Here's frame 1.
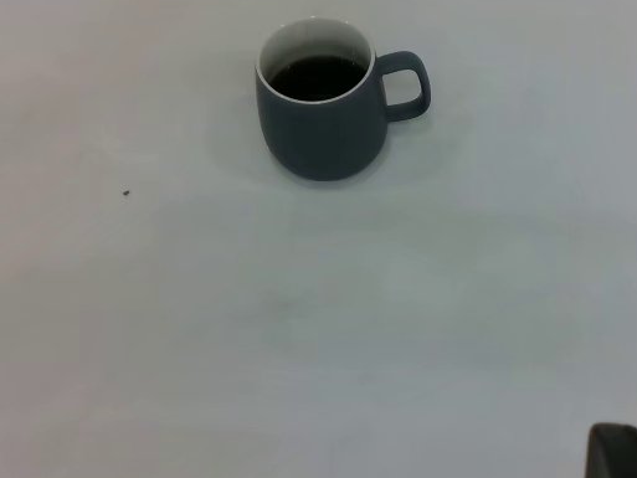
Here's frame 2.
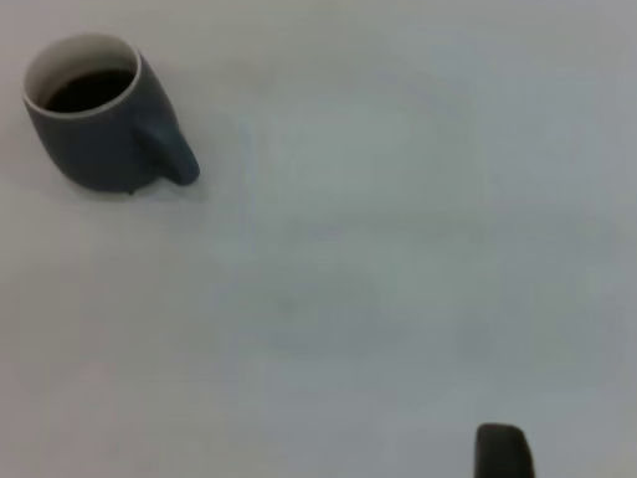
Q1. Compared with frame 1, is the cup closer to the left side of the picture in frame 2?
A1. yes

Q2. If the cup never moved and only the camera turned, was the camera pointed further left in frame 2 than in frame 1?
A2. no

